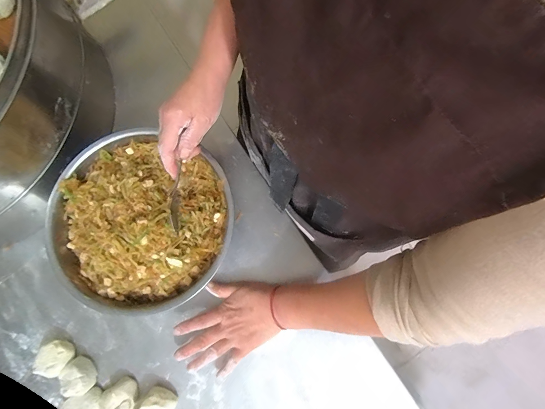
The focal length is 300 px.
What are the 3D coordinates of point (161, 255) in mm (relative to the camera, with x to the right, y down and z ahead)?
(-149, 68, 402)

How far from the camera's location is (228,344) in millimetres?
435

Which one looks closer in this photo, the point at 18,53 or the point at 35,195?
the point at 18,53

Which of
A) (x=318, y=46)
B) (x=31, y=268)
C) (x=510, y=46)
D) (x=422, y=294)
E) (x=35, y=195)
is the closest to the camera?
(x=510, y=46)

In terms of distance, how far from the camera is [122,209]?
15.96 inches

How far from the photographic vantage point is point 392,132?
0.158 m

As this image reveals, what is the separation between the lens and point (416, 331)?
0.284 m

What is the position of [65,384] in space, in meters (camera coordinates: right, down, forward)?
(-0.298, 0.258, 0.433)

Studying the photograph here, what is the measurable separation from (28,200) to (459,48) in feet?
1.743

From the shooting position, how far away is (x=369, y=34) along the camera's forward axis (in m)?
0.146

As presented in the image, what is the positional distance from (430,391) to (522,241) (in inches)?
51.73

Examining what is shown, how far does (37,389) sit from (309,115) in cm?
56.4

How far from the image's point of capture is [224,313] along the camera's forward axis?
440mm

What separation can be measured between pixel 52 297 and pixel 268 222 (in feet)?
1.181

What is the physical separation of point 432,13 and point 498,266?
15.8 centimetres

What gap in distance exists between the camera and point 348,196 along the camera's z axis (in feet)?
0.697

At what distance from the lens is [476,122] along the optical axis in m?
0.131

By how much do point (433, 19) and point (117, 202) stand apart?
0.406 meters

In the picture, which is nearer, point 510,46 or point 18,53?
point 510,46

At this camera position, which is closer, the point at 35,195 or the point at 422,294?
the point at 422,294

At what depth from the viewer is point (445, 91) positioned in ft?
0.435

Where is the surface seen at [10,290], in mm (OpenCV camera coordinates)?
(-417, 136, 475)

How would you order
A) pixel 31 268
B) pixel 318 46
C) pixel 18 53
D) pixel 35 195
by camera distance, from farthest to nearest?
pixel 31 268
pixel 35 195
pixel 18 53
pixel 318 46
